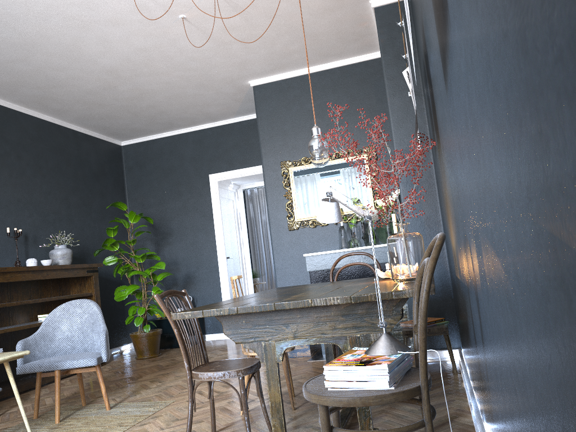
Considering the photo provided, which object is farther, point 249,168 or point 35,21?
point 249,168

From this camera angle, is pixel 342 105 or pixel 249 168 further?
pixel 249 168

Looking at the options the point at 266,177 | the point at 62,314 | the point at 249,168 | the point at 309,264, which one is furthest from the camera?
the point at 249,168

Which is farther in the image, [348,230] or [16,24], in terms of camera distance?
[348,230]

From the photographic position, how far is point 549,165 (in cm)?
49

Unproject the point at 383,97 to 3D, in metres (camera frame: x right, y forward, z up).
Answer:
(1.00, 5.25, 1.33)

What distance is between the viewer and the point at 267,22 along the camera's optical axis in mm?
4346

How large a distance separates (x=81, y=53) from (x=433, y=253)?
410 cm

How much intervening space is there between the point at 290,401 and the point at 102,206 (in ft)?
15.0

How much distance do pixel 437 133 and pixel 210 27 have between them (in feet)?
8.14

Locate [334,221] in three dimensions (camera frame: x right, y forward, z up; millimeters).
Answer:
(204, 2166, 9)

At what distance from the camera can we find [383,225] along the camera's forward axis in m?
4.88

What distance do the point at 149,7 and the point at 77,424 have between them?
10.1ft

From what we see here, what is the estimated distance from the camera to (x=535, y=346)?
0.71 metres

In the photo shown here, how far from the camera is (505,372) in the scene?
44.6 inches

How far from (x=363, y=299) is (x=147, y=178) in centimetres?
589

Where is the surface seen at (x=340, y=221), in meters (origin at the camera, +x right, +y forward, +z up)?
(0.23, 2.18, 0.01)

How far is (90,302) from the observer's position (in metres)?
3.86

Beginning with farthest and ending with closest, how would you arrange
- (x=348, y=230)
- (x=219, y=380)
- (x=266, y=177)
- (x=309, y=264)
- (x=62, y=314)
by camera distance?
(x=266, y=177) > (x=348, y=230) > (x=309, y=264) > (x=62, y=314) > (x=219, y=380)

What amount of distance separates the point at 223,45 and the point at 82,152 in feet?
9.44

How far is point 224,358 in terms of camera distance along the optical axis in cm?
521

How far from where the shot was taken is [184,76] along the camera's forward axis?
5.30 m

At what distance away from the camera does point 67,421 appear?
11.1 ft
